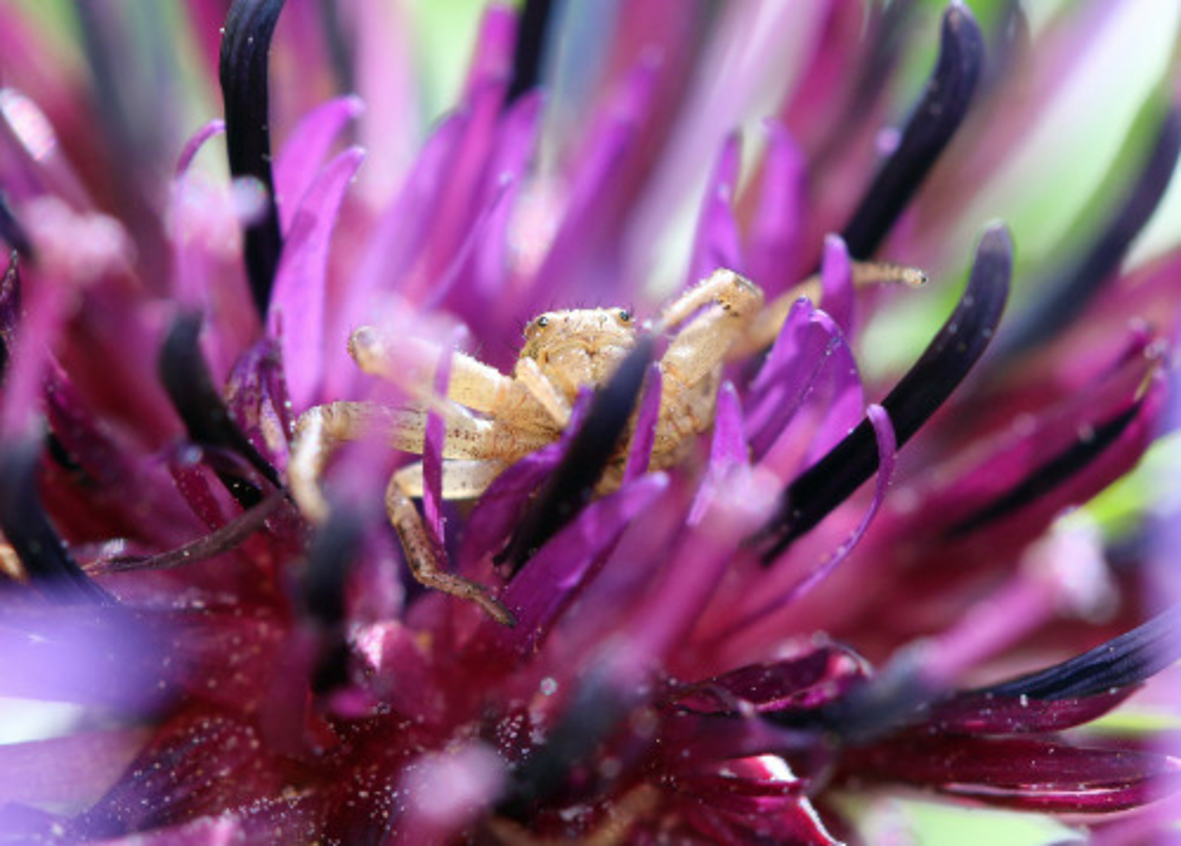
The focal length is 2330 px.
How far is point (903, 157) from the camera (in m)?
0.04
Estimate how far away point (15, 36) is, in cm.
4.4
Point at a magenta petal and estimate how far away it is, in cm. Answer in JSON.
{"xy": [308, 280], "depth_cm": 3.6}
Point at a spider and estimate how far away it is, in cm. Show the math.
Position in the image: (544, 405)
Edge pixels: (294, 495), (917, 272)
Size in the image = sqrt((917 - 294)^2 + (495 - 272)^2) = 662 px
Real size: about 1.0 cm
Distance = focal length * real size / size in the image = 2330 * 1.0 / 662 = 3.5 cm
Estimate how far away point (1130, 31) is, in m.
0.05
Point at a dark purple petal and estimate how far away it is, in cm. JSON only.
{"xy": [903, 398], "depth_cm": 3.5}
